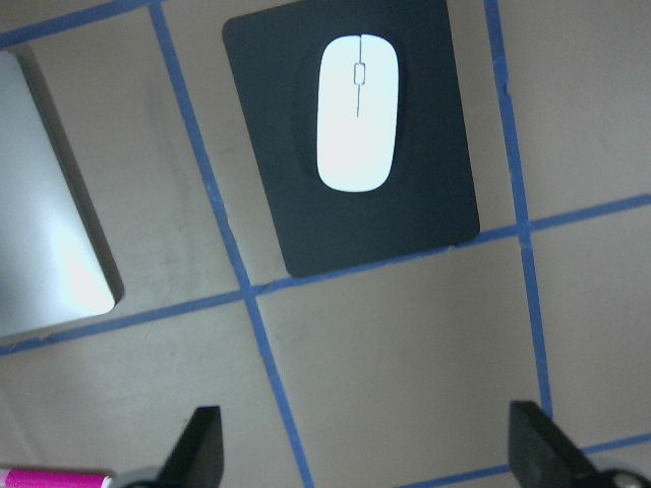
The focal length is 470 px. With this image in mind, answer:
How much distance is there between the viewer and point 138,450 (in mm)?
451

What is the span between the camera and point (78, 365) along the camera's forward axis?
424mm

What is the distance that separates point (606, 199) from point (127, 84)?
0.390 m

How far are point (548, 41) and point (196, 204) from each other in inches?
11.74

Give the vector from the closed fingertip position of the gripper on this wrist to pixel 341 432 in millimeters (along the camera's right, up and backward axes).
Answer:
(1, -120, -286)

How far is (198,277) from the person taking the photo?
1.317 ft

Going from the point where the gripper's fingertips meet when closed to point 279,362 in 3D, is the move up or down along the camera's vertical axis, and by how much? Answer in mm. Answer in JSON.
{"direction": "down", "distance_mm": 49}

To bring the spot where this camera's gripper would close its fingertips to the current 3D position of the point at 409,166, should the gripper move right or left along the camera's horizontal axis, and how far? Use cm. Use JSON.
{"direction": "right", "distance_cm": 5.3}

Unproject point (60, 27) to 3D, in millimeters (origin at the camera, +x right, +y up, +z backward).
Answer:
(-196, 159, -346)

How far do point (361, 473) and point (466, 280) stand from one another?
0.714ft

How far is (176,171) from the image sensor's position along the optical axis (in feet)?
1.233

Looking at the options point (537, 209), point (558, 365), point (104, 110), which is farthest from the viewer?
point (558, 365)

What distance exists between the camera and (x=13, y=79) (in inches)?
13.73

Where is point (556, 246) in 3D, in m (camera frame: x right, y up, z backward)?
(0.192, -0.002, -0.397)

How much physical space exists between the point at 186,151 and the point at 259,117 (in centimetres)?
6.4

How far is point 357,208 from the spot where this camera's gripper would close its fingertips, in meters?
0.242

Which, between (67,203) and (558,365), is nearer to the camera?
(67,203)

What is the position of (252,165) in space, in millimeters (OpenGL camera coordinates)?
(-59, 63, -376)

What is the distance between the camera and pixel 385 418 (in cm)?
44.3

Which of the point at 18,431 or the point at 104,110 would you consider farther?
the point at 18,431

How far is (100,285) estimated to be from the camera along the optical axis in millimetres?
395

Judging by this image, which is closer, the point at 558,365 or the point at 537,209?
the point at 537,209

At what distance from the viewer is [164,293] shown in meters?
0.405

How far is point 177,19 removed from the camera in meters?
0.345

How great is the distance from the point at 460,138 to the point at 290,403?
276 millimetres

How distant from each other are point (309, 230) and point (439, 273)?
117mm

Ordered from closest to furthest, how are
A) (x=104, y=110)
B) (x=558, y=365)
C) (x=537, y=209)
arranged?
(x=104, y=110)
(x=537, y=209)
(x=558, y=365)
